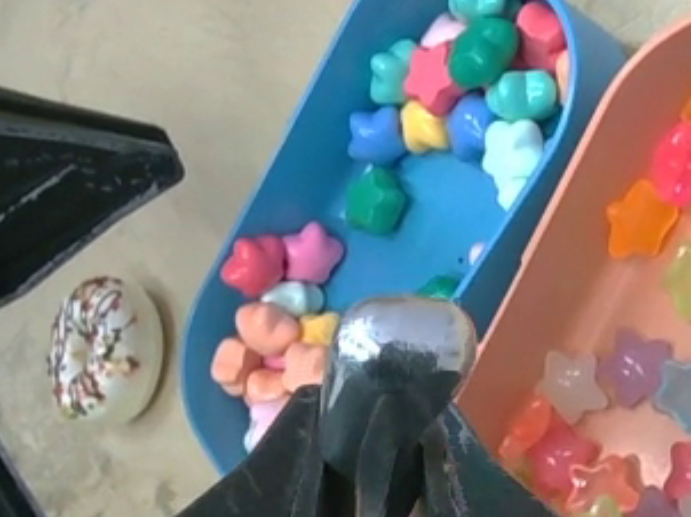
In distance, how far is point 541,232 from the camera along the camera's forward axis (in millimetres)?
230

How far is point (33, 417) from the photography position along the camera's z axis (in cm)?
50.7

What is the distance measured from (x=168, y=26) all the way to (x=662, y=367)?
0.33m

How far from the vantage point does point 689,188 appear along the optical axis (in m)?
0.23

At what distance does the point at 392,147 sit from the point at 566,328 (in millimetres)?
96

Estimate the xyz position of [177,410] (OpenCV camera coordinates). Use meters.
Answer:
(-0.076, 0.069, 0.409)

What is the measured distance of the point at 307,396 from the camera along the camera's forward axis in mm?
134

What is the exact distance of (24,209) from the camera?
28.4 centimetres

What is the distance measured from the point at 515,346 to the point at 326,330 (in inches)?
3.59

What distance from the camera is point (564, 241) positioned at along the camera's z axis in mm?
235

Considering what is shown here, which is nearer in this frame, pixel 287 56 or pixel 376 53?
pixel 376 53

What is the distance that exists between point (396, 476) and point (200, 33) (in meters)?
0.37

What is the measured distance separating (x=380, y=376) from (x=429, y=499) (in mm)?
16

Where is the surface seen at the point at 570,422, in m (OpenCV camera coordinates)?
(0.064, 0.047, 0.253)

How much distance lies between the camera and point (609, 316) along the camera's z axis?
0.821ft

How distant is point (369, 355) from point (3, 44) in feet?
1.97

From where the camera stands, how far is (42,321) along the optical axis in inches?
20.37

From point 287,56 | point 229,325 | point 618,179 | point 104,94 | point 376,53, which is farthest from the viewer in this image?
point 104,94

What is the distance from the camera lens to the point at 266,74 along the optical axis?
40.0 centimetres

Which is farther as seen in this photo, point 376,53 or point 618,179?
point 376,53

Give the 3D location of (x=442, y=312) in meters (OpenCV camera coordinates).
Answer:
(0.010, 0.006, 0.091)

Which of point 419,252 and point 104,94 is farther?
point 104,94

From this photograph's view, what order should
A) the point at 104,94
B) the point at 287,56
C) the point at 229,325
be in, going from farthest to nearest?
the point at 104,94 → the point at 287,56 → the point at 229,325
